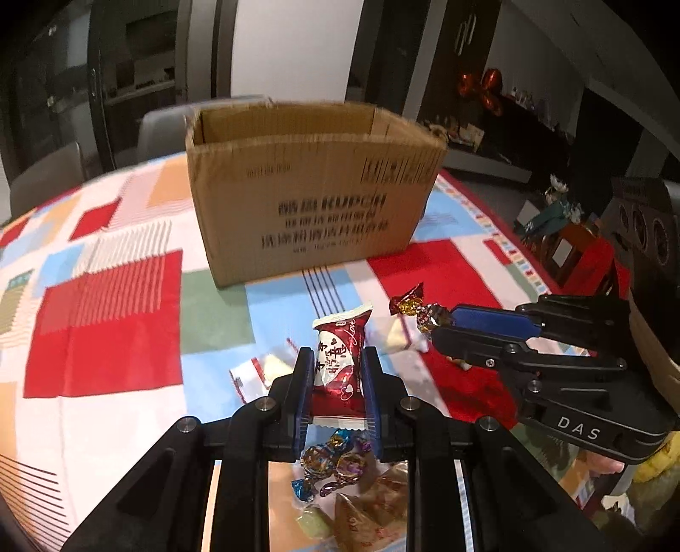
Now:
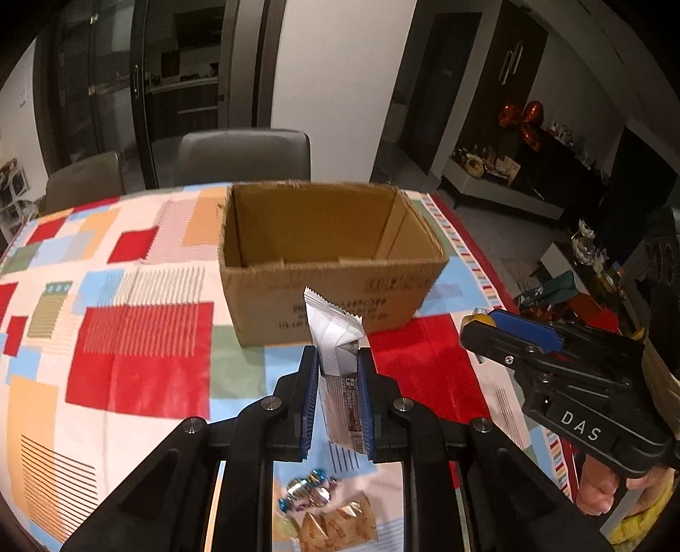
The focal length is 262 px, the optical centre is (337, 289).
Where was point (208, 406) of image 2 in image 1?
[179, 365]
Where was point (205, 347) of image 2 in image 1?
[173, 297]
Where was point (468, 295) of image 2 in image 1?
[464, 223]
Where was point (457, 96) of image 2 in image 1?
[413, 71]
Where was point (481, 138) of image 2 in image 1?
[441, 109]
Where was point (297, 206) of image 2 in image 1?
[271, 128]
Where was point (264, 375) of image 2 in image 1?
[249, 315]
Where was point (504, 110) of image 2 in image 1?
[462, 80]
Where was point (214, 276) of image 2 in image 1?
[182, 225]
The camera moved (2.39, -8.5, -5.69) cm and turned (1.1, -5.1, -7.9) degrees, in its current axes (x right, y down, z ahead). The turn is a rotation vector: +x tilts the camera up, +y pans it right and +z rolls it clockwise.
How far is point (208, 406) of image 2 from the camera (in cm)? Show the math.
Same point in image 1: (179, 365)
Lens distortion: too large to triangulate
Estimated depth ≈ 25.9 cm
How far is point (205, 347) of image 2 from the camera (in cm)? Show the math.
Same point in image 1: (173, 297)
Lens distortion: too large to triangulate
Estimated depth ≈ 30.5 cm
